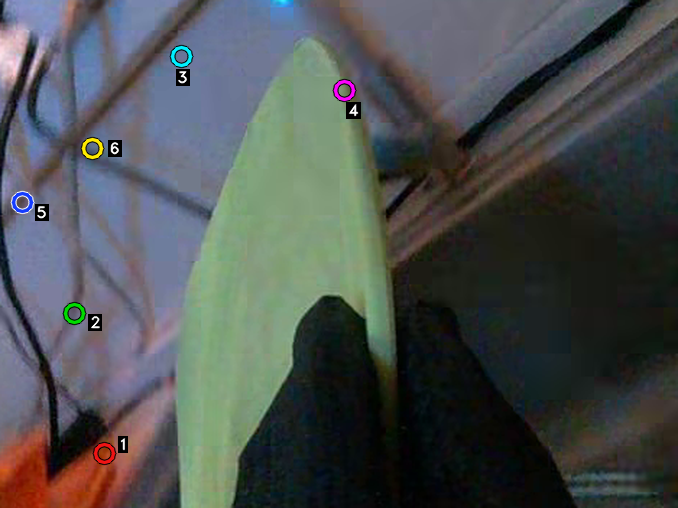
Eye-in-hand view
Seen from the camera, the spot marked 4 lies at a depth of 10.5 cm.
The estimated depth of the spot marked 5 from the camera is 46.1 cm.
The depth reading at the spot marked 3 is 41.8 cm.
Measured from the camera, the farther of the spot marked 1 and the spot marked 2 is the spot marked 2.
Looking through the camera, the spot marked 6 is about 44.3 cm away.
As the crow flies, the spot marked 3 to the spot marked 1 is 28.7 cm.
